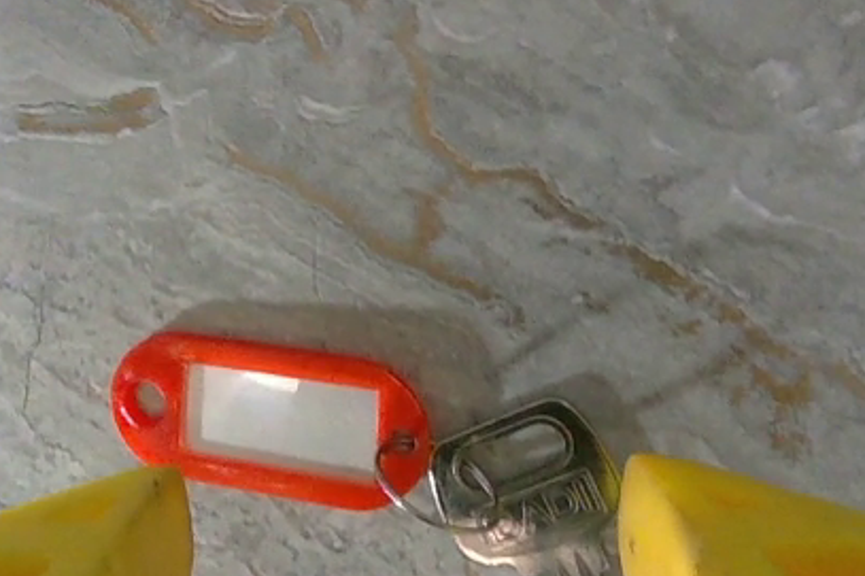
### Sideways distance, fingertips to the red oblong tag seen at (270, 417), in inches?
Probably 0.7 inches to the left.

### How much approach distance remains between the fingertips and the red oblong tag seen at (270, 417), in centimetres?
2.5 centimetres more.

